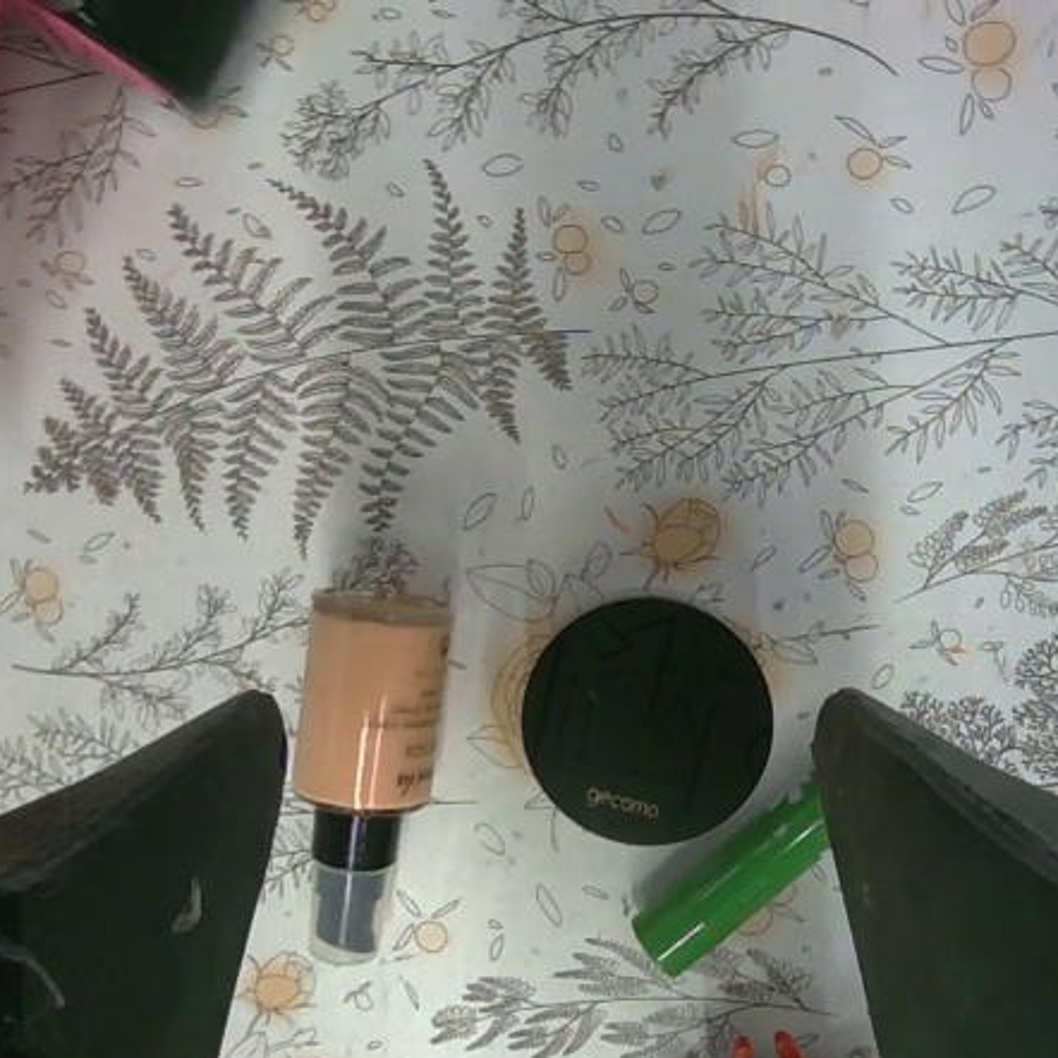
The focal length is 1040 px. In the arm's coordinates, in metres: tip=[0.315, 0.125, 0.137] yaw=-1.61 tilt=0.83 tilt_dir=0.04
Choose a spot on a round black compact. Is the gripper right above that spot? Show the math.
Round black compact: at (645, 700)
Spot straight below the gripper: (592, 637)
Offset right in the image ≈ 0.013 m
Offset up in the image ≈ -0.016 m
Image right, in the arm's axes = (cos(yaw), sin(yaw)) = (cos(-1.61), sin(-1.61)) = (-0.039, -0.999)
Image up, in the arm's axes = (-sin(yaw), cos(yaw)) = (0.999, -0.039)
Move = offset right * image right + offset up * image up = 0.013 * (-0.039, -0.999) + (-0.016) * (0.999, -0.039) = (-0.016, -0.012) m
New position = tip + move = (0.315, 0.125) + (-0.016, -0.012) = (0.299, 0.113) m
Distance to move = sqrt((-0.016)^2 + (-0.012)^2) = 0.02000 m
Lined up (within 0.02 m)? 0.02000 >= 0.02, so no
